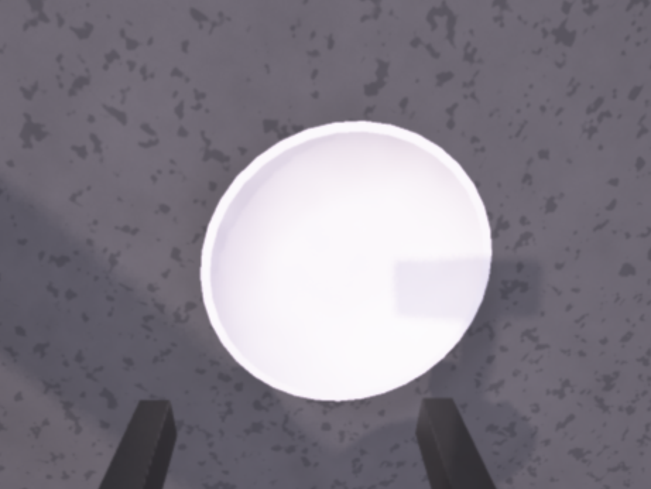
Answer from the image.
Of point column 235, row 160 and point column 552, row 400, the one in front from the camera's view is point column 235, row 160.
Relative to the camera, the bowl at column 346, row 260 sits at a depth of 196 millimeters.
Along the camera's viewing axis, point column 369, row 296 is 202 millimeters out.
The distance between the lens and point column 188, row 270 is 189 millimeters.
